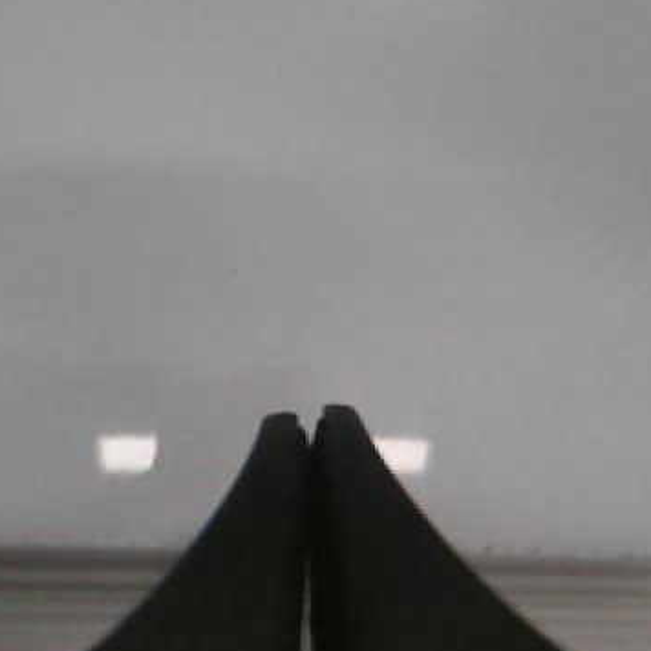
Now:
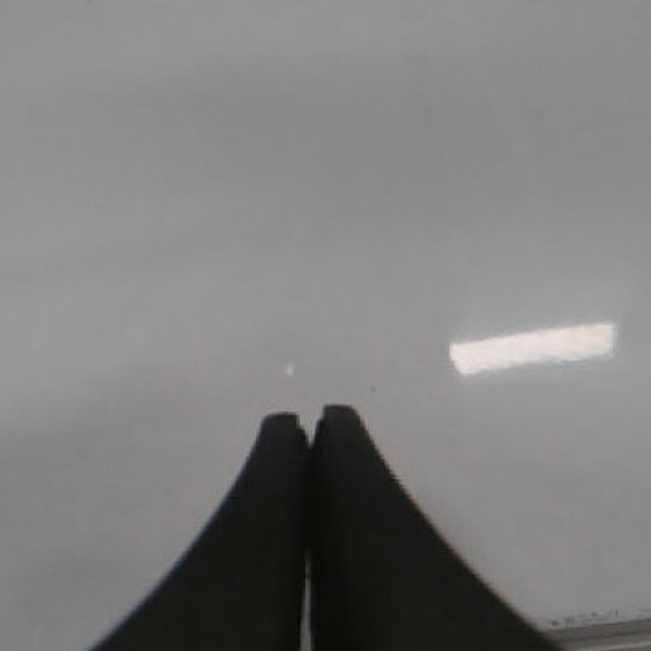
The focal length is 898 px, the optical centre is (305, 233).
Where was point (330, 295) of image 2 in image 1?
[204, 167]
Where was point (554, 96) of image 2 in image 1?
[461, 23]
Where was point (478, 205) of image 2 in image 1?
[370, 110]
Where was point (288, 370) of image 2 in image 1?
[143, 236]
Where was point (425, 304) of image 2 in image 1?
[299, 196]
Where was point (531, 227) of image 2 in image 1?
[417, 143]
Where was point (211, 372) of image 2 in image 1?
[59, 222]
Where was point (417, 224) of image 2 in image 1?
[307, 115]
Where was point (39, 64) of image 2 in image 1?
out of view
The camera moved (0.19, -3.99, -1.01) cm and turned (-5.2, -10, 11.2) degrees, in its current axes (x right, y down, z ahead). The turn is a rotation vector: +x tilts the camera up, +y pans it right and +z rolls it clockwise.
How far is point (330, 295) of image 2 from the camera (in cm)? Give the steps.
Match in image 1: (204, 167)
Lens distortion: small
Without the rotation = (204, 167) rotated by (5.2, 10, -11.2) degrees = (341, 91)
Disparity in y = 91 - 295 = -204 px
Pixels from centre = 91 - 233 = -142 px
Depth = (focal length * move down - pixels from centre * move ahead) / disparity = (898 * (-3.99) - (-142) * (-1.01)) / (-204) = (-3583.02 - 143.42) / (-204) = -3726.44 / (-204) = 18.3 cm
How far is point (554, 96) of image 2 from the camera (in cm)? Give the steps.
Match in image 1: (461, 23)
Lens distortion: small
Without the rotation = (461, 23) rotated by (5.2, 10, -11.2) degrees = (579, -121)
Disparity in y = -121 - 96 = -217 px
Pixels from centre = -121 - 233 = -354 px
Depth = (focal length * move down - pixels from centre * move ahead) / disparity = (898 * (-3.99) - (-354) * (-1.01)) / (-217) = (-3583.02 - 357.54) / (-217) = -3940.56 / (-217) = 18.2 cm
